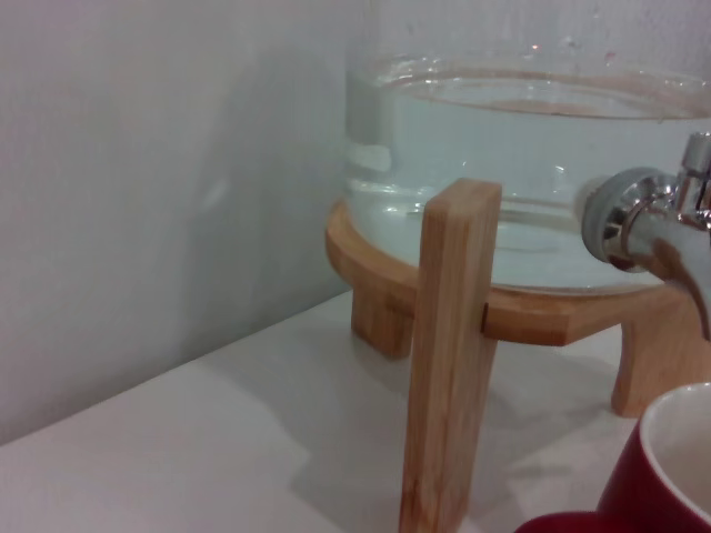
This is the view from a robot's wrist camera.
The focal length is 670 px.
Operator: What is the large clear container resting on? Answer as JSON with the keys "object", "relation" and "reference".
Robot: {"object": "large clear container", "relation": "on", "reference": "wooden stand"}
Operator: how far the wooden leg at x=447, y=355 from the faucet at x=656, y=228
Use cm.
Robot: 7.1 cm
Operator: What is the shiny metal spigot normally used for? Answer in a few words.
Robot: Dispensing liquid
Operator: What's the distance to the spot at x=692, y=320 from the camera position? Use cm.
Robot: 31.5 cm
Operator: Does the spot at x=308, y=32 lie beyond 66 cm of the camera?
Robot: No
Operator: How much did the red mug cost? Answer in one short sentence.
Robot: I can't tell the mug's price from the photo.
